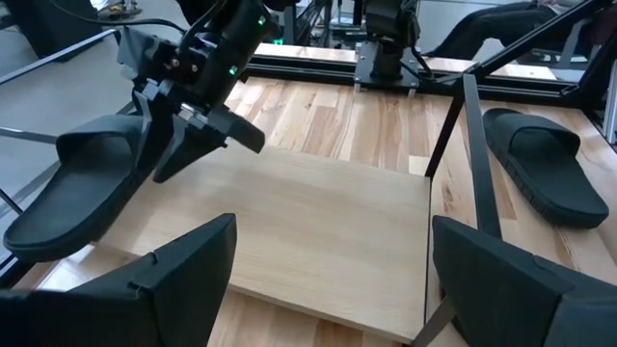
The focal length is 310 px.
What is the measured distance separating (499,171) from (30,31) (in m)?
3.741

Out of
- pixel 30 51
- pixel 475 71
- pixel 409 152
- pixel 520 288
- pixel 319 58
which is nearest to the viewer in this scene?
pixel 520 288

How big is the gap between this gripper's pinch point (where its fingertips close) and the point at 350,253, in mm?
203

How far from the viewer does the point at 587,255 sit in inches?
13.85

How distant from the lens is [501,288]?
72 millimetres

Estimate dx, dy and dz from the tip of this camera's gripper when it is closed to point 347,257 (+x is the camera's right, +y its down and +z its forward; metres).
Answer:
(0.025, 0.059, 0.190)

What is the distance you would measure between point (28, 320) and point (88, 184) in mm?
356

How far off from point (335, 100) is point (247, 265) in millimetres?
408

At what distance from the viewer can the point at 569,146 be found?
1.432 feet

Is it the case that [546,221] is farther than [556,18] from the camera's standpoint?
No

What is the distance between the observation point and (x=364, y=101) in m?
0.607

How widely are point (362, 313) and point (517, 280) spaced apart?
0.214 m

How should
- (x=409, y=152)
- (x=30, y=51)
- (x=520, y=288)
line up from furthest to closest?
(x=30, y=51)
(x=409, y=152)
(x=520, y=288)

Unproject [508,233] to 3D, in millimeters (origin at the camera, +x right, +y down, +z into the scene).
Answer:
(240, 70, 376)

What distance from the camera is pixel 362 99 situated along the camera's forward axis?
614 mm

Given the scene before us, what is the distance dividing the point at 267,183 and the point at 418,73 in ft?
1.413

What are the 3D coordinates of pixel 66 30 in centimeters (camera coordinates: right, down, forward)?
(-219.7, -131.0, 277.6)

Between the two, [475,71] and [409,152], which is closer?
[409,152]

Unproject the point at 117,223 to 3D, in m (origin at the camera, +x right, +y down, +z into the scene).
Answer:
(-0.207, 0.050, 0.332)

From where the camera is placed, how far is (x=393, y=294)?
27.2 centimetres

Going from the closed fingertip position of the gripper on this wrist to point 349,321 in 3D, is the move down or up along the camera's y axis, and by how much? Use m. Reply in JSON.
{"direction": "down", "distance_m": 0.102}

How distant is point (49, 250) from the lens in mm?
282

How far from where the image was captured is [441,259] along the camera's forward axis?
0.322 feet

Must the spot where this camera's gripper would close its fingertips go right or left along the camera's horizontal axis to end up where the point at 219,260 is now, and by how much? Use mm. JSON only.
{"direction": "left", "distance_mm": 36}

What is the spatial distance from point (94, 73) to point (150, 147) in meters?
3.080

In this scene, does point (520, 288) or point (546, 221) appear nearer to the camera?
point (520, 288)

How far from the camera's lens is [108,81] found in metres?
2.616
